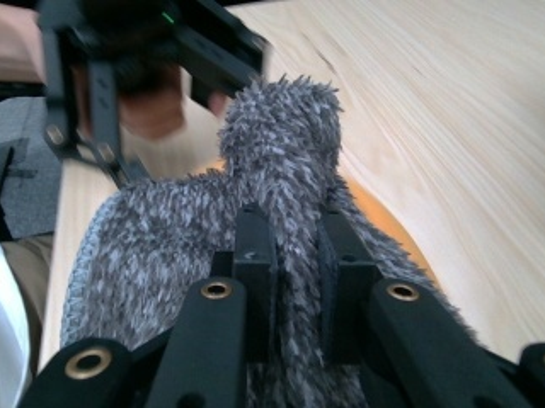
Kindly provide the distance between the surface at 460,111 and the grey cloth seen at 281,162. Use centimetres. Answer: Approx. 30.2 centimetres.
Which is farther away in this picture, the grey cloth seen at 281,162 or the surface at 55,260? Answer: The surface at 55,260.
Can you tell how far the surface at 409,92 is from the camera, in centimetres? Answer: Approx. 35.8 centimetres.
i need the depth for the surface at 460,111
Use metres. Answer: Approx. 0.338 metres.
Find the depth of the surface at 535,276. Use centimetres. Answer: Approx. 22.7 centimetres.
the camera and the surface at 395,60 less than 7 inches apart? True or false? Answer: False.
